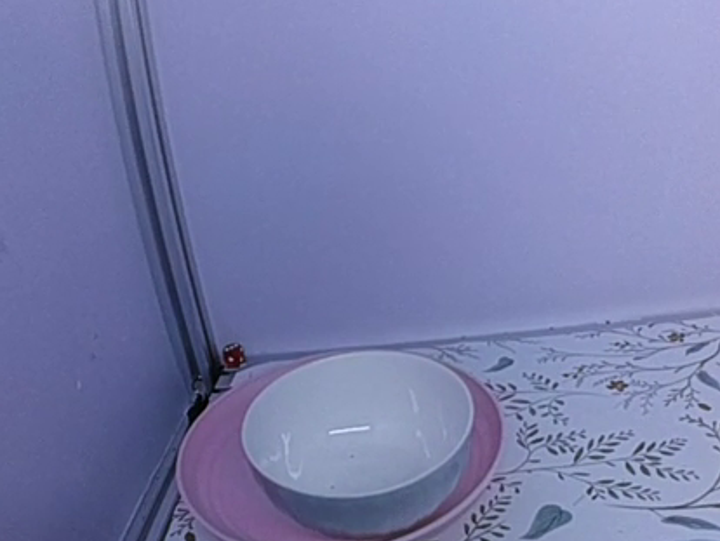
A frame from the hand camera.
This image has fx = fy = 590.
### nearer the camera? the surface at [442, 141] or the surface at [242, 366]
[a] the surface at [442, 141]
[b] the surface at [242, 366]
a

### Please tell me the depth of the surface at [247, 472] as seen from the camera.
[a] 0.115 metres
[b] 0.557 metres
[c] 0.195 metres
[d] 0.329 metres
d

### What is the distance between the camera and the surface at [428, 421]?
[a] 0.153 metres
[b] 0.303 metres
b

